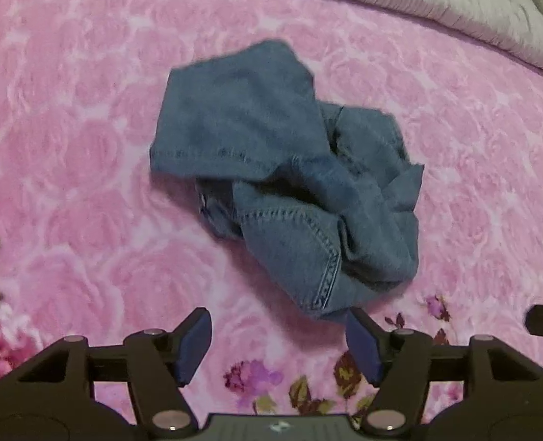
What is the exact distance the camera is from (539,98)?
847mm

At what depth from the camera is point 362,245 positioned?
0.378 meters

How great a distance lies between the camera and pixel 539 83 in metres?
0.896

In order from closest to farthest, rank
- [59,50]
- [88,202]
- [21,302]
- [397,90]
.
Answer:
[21,302]
[88,202]
[59,50]
[397,90]

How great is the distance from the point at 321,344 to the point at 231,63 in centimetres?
41.3

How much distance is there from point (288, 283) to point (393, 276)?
12.7 centimetres

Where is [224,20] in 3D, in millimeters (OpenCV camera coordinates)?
(-99, -410, 678)

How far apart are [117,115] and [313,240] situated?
0.367 m

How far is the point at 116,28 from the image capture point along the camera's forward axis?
2.032ft

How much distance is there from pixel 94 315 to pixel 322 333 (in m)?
0.268

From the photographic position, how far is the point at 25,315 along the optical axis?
0.357 metres

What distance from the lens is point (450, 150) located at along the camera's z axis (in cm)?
64.4

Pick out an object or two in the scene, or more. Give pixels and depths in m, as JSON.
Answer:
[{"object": "bed", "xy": [40, 120], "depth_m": 0.492}, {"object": "jeans", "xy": [286, 178], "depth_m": 0.409}]

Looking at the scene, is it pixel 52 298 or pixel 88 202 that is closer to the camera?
pixel 52 298

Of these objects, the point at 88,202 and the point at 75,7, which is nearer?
the point at 88,202

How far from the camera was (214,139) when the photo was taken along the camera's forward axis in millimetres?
449

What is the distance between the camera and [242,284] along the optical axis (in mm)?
435

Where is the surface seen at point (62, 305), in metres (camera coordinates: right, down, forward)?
(-0.246, 0.098, 0.376)
